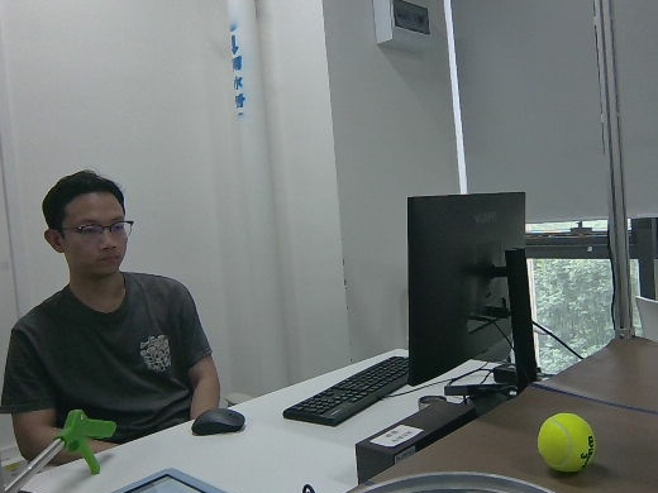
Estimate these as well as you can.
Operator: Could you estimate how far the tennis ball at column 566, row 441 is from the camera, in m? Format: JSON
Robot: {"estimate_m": 0.690}
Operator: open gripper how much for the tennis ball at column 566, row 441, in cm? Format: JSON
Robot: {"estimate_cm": 6.6}
